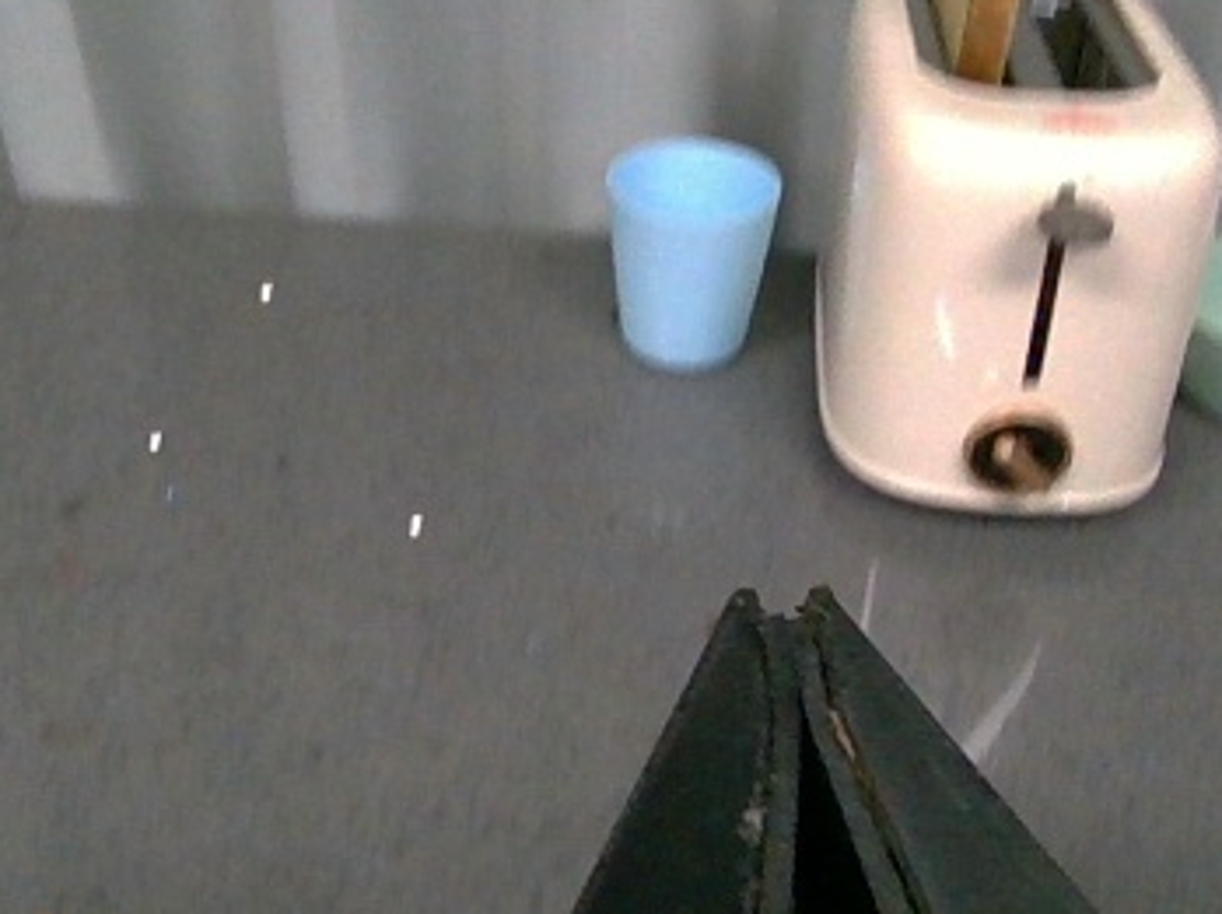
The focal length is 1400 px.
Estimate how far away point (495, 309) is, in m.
0.688
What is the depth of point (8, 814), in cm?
42.2
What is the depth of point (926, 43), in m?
0.550
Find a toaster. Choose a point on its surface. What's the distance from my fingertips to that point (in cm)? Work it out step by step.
Where the fingertips would meet: at (758, 641), depth ≈ 10.2 cm
Toaster: at (1024, 222), depth ≈ 47.7 cm
Forward = object depth − fingertip depth = 47.7 − 10.2 = 37.5 cm
Right of the fingertips ≈ 12.4 cm
Down from the fingertips ≈ -6.4 cm
Distance = √(forward² + right² + down²) = √(37.5² + 12.4² + (-6.4)²) = 40.0 cm
